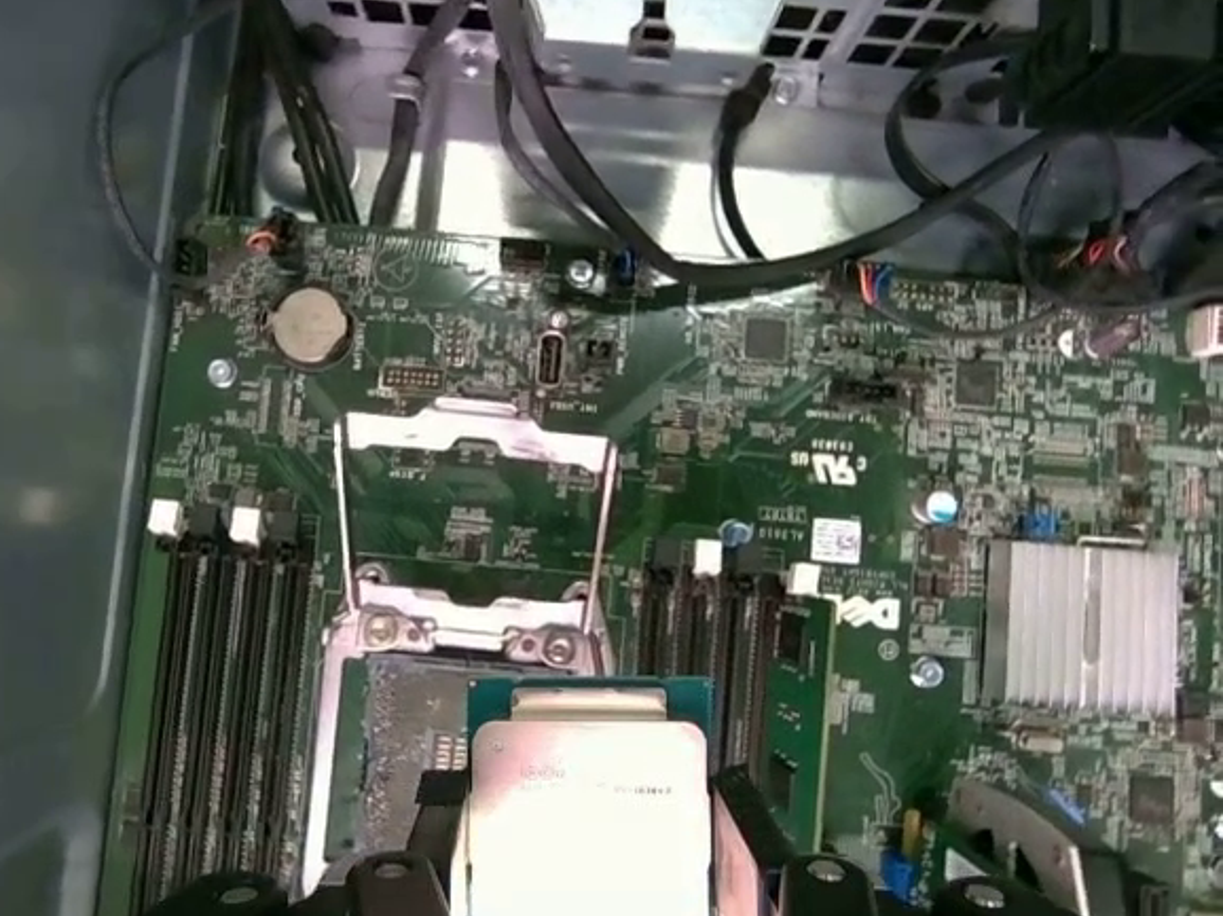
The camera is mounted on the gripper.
(1) Tell me how wide the finned silver heatsink at (1080, 625) is.
Solution: 46 mm
(2) Could you estimate how far the finned silver heatsink at (1080, 625) is from the camera?
Solution: 210 mm
(3) How distant is the finned silver heatsink at (1080, 625) from the cpu cover at (481, 438)?
Solution: 160 mm
